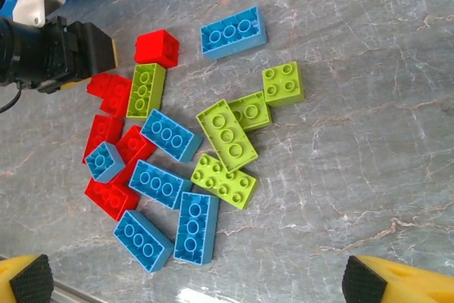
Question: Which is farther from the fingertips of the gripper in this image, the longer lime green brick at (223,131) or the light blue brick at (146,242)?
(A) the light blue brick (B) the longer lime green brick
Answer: (A)

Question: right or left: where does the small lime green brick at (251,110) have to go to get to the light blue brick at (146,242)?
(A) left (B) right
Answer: (A)

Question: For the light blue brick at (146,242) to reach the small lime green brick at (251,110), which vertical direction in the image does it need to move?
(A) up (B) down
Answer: (A)

